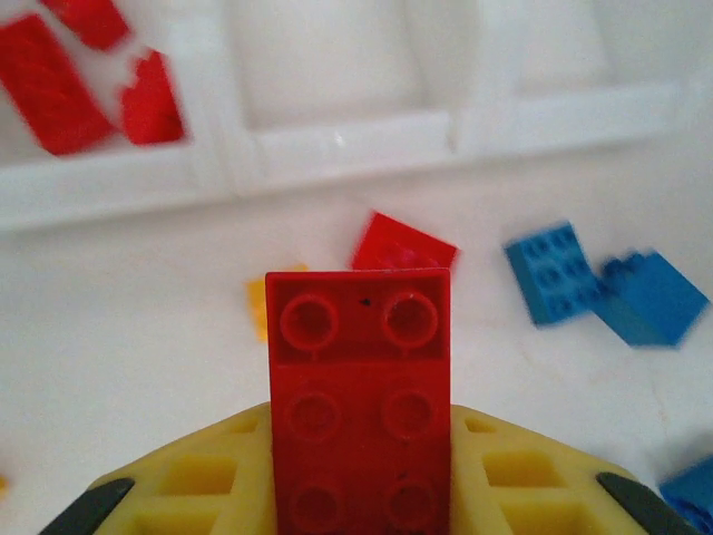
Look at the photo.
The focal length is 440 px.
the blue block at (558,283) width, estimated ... 0.04 metres
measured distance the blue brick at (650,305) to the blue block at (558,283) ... 0.04 metres
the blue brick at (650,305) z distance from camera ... 0.21 metres
